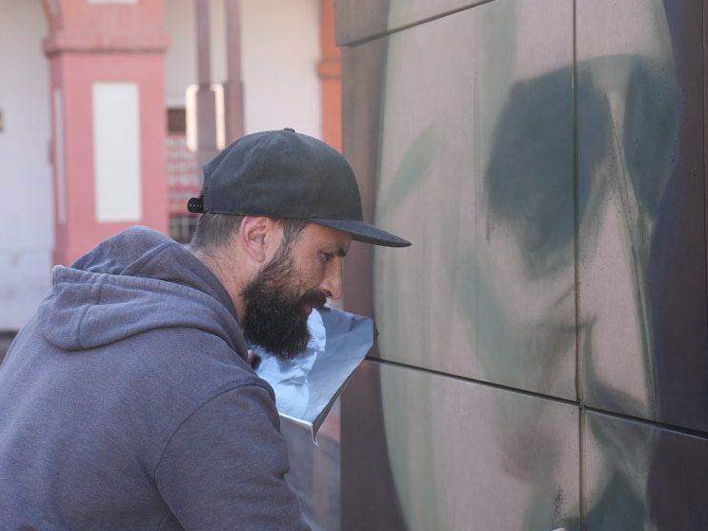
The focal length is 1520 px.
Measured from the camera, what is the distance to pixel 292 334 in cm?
242

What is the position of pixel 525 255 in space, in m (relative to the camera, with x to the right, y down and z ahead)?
(0.32, -0.02, 2.83)

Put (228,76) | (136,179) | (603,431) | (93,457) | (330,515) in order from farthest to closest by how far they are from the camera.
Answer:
(136,179), (228,76), (330,515), (603,431), (93,457)

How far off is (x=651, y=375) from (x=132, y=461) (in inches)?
32.8

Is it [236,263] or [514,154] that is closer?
[236,263]

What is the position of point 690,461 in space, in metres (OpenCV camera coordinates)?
(0.51, 0.30, 2.32)

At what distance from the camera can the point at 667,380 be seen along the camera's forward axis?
2362mm

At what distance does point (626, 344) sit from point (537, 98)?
53 cm

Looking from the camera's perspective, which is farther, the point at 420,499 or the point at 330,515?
the point at 330,515

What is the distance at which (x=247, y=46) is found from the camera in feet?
66.9

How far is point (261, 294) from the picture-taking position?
2378mm

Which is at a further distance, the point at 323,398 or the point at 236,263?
the point at 323,398

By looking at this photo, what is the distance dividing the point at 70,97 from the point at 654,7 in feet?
51.9

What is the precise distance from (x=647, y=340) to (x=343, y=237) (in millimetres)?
512

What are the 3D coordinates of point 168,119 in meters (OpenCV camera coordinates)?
(-2.47, -1.94, 20.26)

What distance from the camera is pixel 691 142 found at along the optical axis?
7.48 ft

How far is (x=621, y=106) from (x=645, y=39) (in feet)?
0.43

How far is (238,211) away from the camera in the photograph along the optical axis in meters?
2.33

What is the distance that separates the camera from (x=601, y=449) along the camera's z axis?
2.58 m

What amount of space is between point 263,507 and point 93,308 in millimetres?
405

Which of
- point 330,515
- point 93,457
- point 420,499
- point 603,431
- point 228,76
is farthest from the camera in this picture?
point 228,76

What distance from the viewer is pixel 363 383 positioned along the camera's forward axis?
367cm

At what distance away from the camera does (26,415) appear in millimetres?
2216
